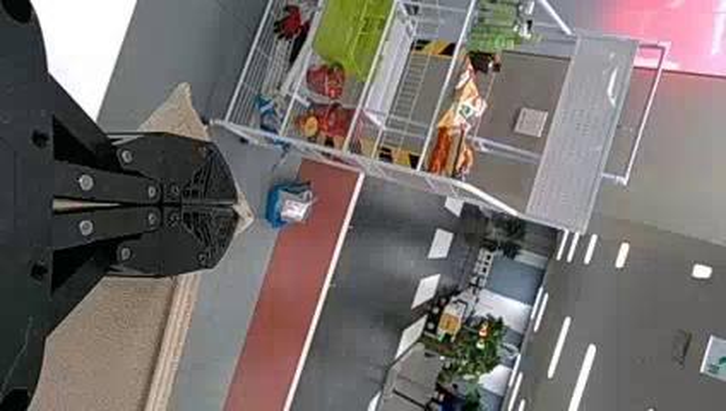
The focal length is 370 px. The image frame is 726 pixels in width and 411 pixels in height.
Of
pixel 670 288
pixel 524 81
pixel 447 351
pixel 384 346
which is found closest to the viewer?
pixel 524 81

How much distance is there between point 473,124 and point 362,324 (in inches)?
133.85

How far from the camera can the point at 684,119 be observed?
5.109 ft

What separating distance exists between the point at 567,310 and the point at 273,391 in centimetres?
684.1

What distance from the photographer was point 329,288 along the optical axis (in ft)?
10.353

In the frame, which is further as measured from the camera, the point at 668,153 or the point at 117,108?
the point at 668,153

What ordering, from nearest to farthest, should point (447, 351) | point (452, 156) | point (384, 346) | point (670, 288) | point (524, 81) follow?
point (452, 156) < point (524, 81) < point (670, 288) < point (384, 346) < point (447, 351)

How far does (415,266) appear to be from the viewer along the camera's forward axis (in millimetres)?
5691

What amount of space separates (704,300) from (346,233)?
289.5 centimetres

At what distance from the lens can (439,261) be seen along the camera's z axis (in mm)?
7429

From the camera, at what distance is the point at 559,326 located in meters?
7.691

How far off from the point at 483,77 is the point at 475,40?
0.210 m

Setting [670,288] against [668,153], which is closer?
[668,153]

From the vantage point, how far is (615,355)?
435.8cm

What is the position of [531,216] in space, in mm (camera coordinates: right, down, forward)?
(578, 44, 1268)

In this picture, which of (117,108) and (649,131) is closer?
(117,108)

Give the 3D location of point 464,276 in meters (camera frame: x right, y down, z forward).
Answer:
(3.023, 2.165, 11.027)

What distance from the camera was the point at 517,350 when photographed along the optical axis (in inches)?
431.65

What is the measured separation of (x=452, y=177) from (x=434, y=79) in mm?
1012

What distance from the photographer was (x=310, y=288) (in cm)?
281.3

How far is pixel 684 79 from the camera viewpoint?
158.1 cm

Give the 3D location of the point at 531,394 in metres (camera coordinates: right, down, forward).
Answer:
(3.610, 4.096, 7.880)

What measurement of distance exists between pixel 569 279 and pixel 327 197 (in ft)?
25.414
